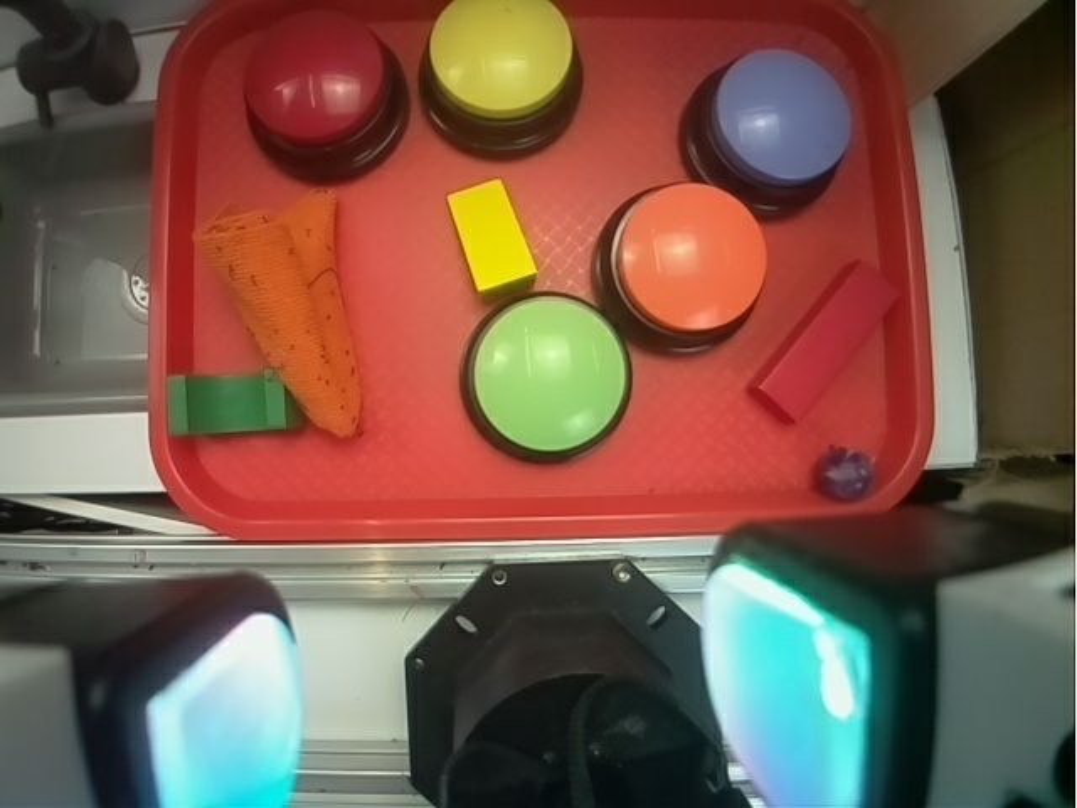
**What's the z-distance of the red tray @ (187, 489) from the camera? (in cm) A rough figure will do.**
28 cm

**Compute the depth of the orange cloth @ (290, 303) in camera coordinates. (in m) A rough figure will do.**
0.24 m

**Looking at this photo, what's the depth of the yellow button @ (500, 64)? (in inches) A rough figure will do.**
10 in

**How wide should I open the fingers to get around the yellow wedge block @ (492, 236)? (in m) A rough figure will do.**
0.03 m

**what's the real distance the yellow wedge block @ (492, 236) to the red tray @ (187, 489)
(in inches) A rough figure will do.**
8 in

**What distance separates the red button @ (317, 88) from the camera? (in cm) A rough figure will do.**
26 cm

